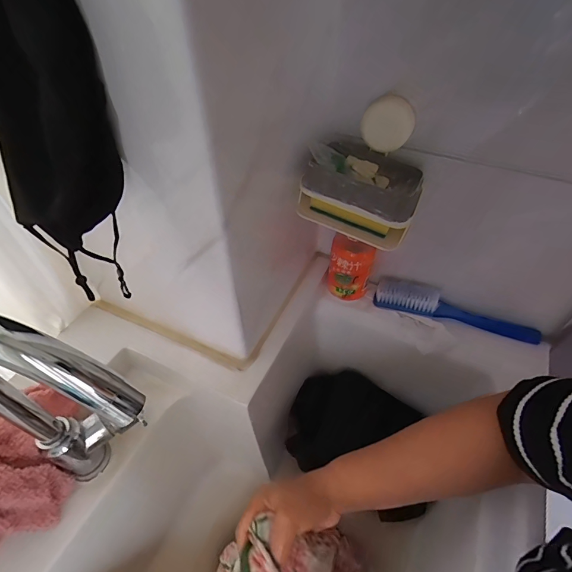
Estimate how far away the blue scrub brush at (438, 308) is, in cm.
52.8
